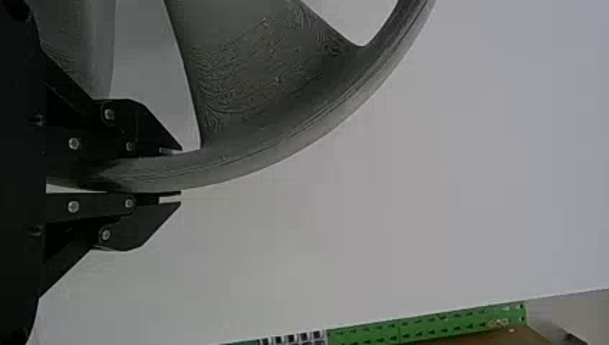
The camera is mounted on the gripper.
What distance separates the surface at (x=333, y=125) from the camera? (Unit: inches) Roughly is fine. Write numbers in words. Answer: Five inches.
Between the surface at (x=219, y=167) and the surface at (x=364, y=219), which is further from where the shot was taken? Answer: The surface at (x=364, y=219).
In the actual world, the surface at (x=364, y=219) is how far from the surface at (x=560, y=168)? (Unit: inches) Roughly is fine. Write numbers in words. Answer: Seven inches.
